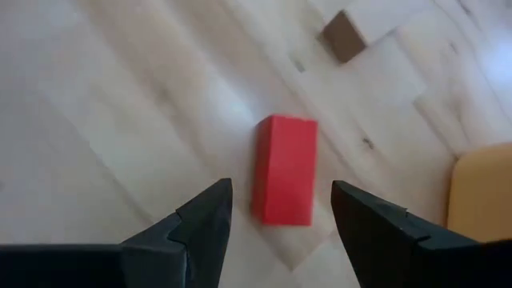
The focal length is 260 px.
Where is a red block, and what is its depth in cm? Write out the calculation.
Position in the image: (285, 180)
Edges: (280, 226), (287, 116)
Size in pixels = √((287 − 280)² + (226 − 116)²) = 110 px
Physical size ≈ 6.0 cm
Depth = focal length × physical size ÷ size in pixels = 260 × 6.0 ÷ 110 = 14.2 cm
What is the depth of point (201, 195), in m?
0.087
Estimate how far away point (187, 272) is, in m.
0.059
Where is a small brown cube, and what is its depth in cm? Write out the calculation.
Position in the image: (344, 36)
Edges: (330, 21), (354, 56)
Size in pixels = √((354 − 330)² + (56 − 21)²) = 42 px
Physical size ≈ 2.9 cm
Depth = focal length × physical size ÷ size in pixels = 260 × 2.9 ÷ 42 = 18.0 cm
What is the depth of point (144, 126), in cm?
15.2
